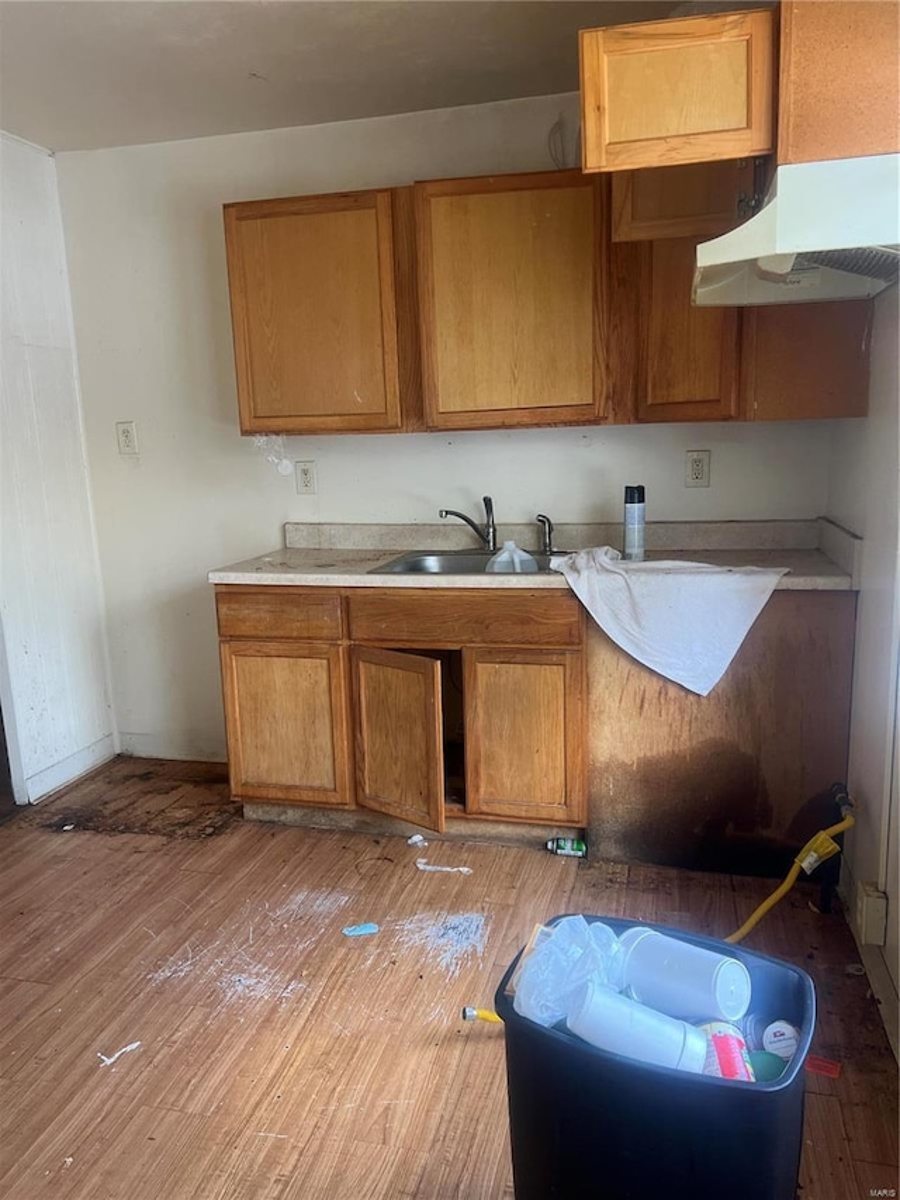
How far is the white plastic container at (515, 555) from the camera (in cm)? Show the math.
Edges: (486, 564), (537, 564)
True span ~ 16.6 cm
Span in pixels = 537 - 486 = 51 px
Focal length ~ 860 px
Depth = focal length * true span / span in pixels = 860 * 16.6 / 51 = 279.9 cm
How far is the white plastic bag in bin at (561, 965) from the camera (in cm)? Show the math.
Edges: (564, 917), (564, 1023)
True span ~ 15.1 cm
Span in pixels = 1023 - 917 = 106 px
Depth = focal length * true span / span in pixels = 860 * 15.1 / 106 = 122.5 cm
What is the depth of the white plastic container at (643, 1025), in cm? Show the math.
Edges: (574, 1006), (705, 1065)
True span ~ 18.6 cm
Span in pixels = sqrt((705 - 574)**2 + (1065 - 1006)**2) = 144 px
Depth = focal length * true span / span in pixels = 860 * 18.6 / 144 = 111.1 cm
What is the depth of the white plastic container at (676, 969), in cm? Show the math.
Edges: (621, 958), (749, 1003)
True span ~ 19.0 cm
Span in pixels = sqrt((749 - 621)**2 + (1003 - 958)**2) = 136 px
Depth = focal length * true span / span in pixels = 860 * 19.0 / 136 = 120.1 cm
